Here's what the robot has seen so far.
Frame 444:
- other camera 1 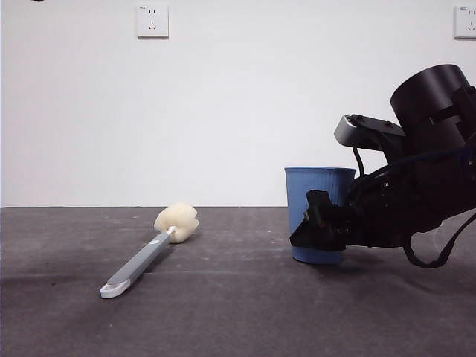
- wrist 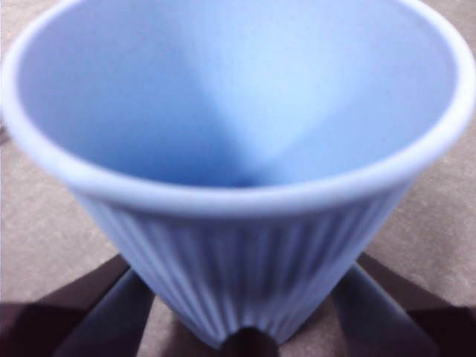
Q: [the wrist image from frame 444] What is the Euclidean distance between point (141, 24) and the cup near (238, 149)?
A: 4.9 centimetres.
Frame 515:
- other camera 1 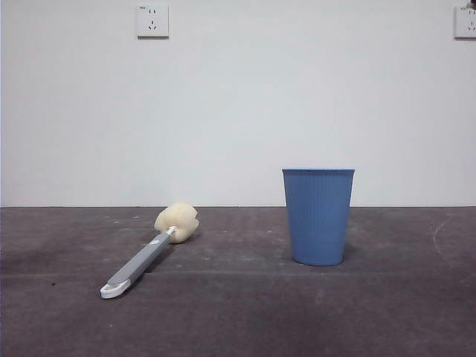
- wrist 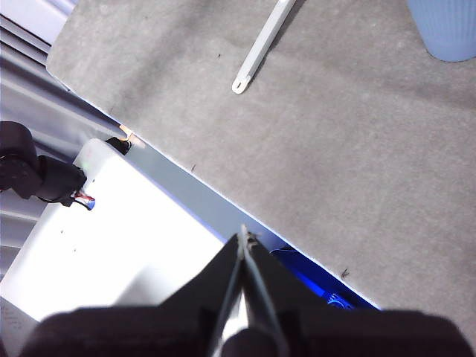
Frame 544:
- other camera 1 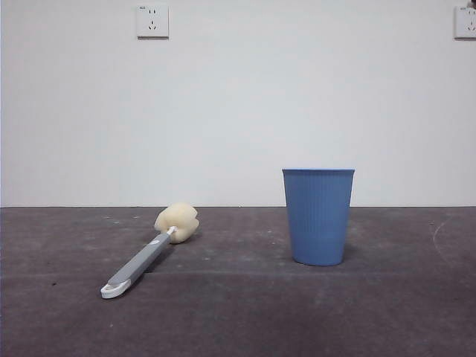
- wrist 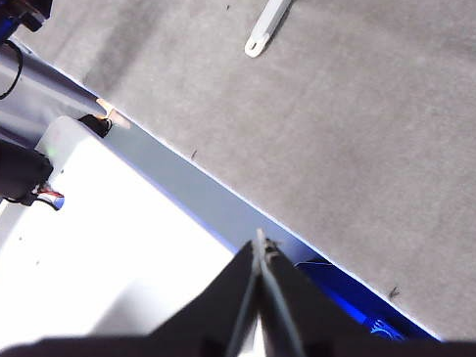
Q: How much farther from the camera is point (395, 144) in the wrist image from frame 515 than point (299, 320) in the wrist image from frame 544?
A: 21.5 centimetres.
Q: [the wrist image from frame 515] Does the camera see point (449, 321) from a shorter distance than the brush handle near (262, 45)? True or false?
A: True.
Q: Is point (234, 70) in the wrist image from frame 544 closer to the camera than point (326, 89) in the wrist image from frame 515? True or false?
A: False.
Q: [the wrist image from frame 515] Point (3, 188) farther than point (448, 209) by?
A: 15.8 centimetres.
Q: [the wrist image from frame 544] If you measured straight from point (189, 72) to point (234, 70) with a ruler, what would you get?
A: 5.8 centimetres.
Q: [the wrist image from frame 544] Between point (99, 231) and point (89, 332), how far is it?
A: 10.1 centimetres.
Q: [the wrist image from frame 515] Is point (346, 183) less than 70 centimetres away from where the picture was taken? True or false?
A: True.
